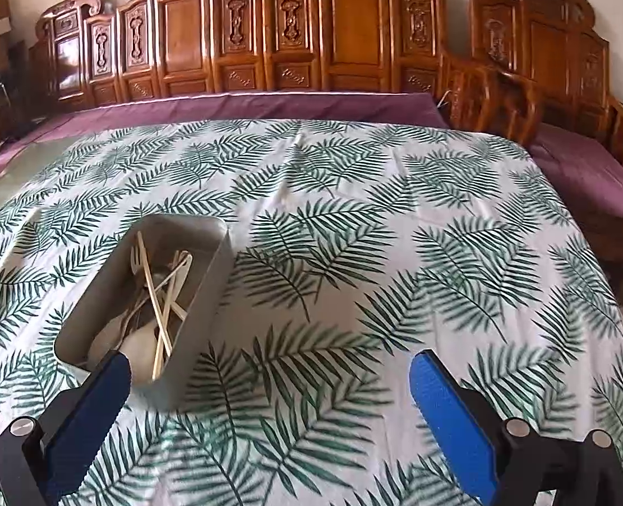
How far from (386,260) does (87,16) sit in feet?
5.91

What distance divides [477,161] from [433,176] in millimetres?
133

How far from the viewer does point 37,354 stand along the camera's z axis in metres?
0.28

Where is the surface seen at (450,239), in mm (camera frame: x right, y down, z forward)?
(179, -18, 419)

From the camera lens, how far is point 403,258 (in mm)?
396

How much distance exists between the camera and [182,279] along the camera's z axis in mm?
361

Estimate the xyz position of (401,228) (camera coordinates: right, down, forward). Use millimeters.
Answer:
(116, -31, 435)

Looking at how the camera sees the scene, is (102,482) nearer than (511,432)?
No

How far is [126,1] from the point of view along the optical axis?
3.665 ft

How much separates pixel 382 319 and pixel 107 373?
0.28 metres

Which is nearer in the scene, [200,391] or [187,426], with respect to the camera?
[187,426]

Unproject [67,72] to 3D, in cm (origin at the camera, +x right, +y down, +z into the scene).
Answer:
(-124.4, -97.4, 128.9)

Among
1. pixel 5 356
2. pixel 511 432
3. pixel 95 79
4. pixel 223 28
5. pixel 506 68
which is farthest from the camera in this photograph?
pixel 95 79

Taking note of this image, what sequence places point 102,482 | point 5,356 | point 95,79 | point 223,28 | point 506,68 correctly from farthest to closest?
point 95,79
point 223,28
point 506,68
point 5,356
point 102,482

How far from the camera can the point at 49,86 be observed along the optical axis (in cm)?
133.0

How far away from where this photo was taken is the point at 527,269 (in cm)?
38.1

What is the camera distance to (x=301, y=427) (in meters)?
0.25

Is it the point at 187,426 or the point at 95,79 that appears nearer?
the point at 187,426

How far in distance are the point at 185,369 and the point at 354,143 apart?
498 millimetres

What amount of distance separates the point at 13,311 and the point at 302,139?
56.7 cm

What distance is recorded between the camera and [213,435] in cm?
24.6

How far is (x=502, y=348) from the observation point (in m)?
0.30

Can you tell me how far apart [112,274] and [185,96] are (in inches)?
47.15
